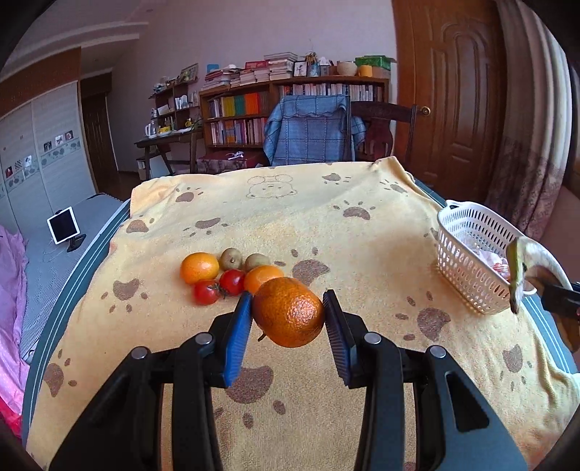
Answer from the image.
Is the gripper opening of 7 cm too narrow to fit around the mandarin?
no
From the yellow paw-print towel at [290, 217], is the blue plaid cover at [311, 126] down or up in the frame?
up
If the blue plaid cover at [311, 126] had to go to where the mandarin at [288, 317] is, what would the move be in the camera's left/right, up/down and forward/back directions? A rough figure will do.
left 14 cm, down 72 cm, back 113 cm
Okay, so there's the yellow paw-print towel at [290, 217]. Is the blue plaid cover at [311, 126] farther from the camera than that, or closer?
farther
